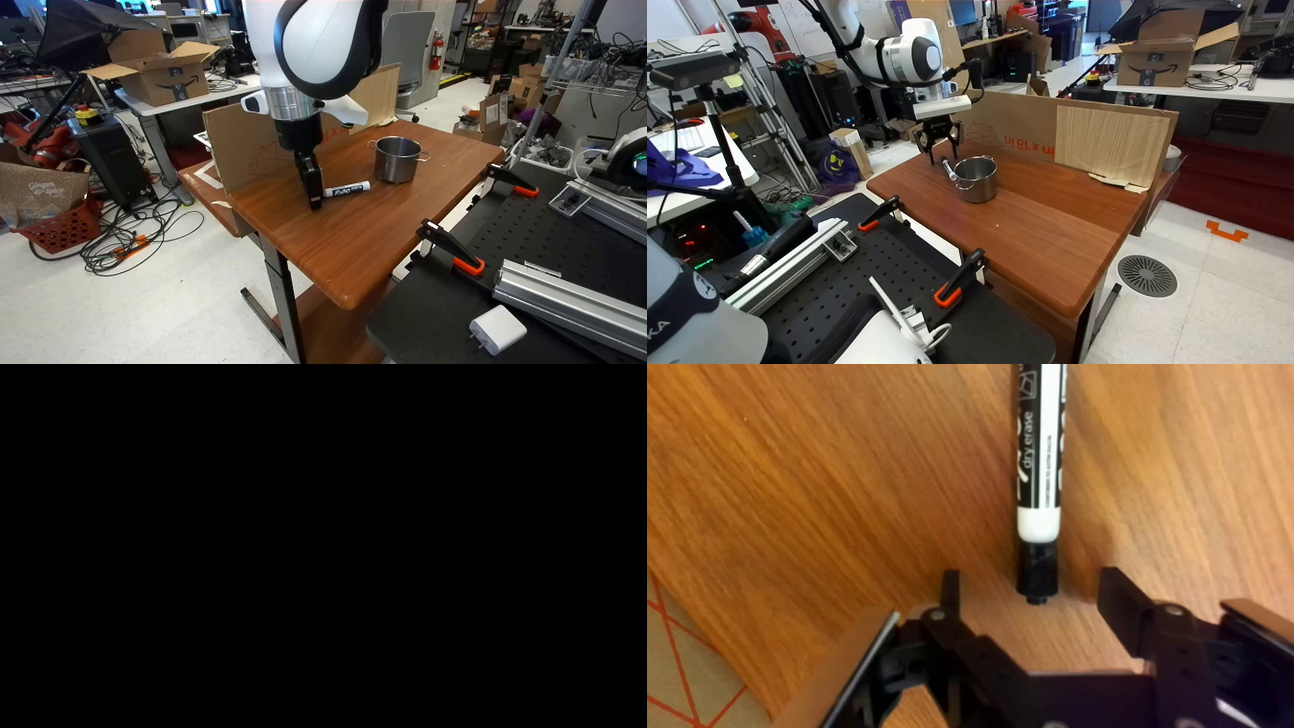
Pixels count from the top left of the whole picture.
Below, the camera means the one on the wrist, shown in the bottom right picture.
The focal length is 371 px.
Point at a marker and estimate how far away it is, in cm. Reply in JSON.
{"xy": [1039, 479], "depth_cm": 14.6}
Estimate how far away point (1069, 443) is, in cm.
15.7
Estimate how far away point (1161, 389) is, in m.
0.152
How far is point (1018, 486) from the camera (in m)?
0.152
